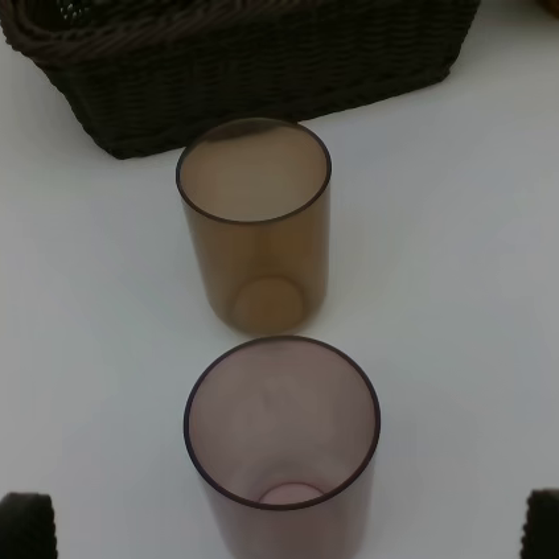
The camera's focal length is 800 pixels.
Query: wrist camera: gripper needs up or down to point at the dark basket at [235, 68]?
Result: Up
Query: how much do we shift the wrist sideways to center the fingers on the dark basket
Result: Left: 1.9 centimeters
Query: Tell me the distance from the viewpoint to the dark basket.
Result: 46.4 centimeters
